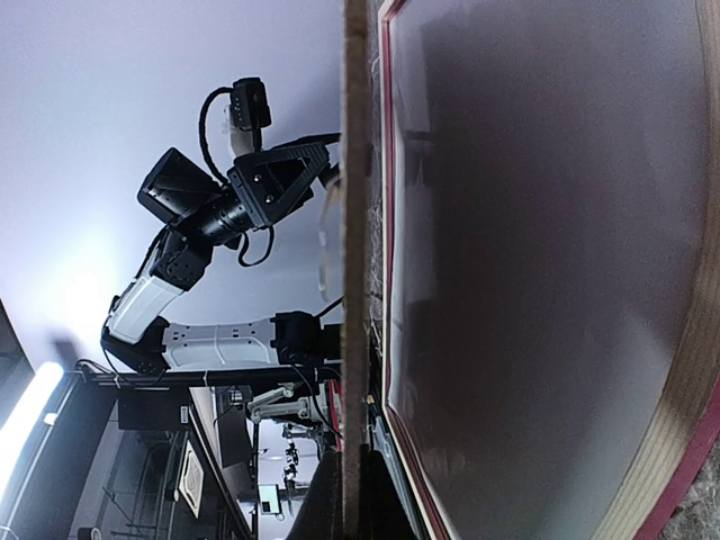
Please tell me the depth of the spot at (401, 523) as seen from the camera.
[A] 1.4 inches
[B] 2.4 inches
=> [B] 2.4 inches
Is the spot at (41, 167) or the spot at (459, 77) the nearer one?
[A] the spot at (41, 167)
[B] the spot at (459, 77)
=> [B] the spot at (459, 77)
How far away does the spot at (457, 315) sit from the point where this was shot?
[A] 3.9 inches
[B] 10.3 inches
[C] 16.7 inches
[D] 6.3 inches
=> [B] 10.3 inches
